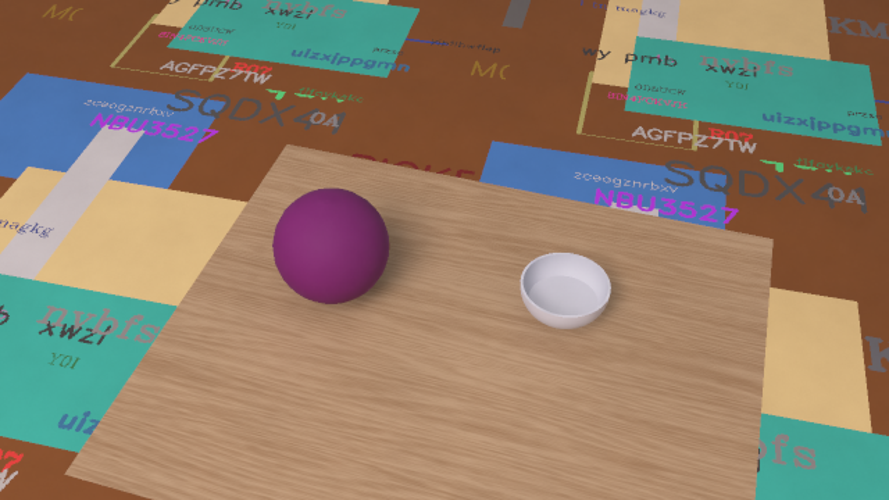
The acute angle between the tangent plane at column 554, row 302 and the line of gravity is 90 degrees.
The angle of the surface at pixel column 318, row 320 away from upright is 90 degrees.
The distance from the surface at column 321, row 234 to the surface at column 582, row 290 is 16 cm.
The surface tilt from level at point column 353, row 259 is 64 degrees.
